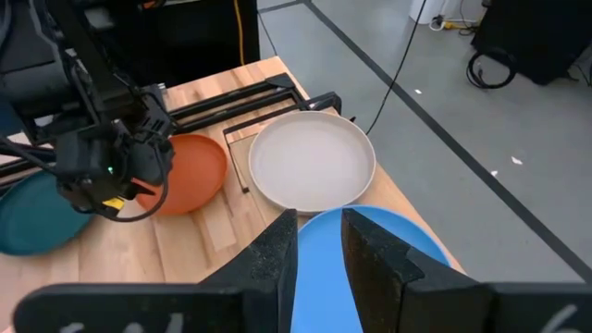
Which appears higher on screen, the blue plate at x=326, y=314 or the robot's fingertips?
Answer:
the robot's fingertips
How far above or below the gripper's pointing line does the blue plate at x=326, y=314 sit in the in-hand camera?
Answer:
down: 0.219m
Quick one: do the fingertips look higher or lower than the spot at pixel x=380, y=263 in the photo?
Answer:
higher
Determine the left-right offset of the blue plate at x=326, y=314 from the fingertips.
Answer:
right: 0.026m
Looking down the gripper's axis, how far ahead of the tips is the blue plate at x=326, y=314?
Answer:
0.165m
